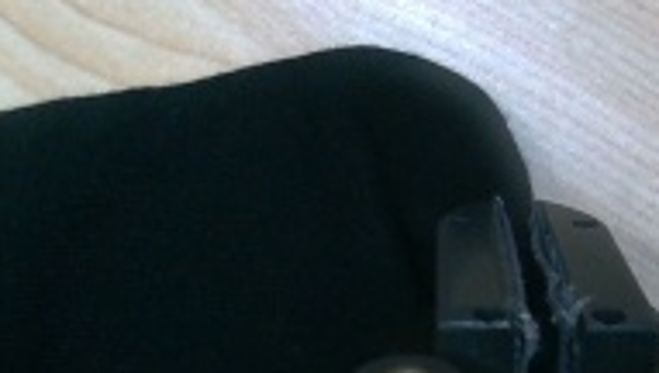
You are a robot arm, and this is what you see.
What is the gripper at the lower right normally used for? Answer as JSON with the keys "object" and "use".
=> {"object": "gripper", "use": "grasping and holding objects"}
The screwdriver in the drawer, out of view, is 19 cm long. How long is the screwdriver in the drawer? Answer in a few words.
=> 19 cm long
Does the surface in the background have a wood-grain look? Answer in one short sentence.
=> Yes, the surface has a wood-grain look.
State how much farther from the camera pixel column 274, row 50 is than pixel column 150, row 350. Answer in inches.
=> Pixel column 274, row 50 is farther by 1.3 in.
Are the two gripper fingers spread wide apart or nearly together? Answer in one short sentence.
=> The two gripper fingers are nearly together.
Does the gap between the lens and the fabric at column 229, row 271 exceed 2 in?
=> yes
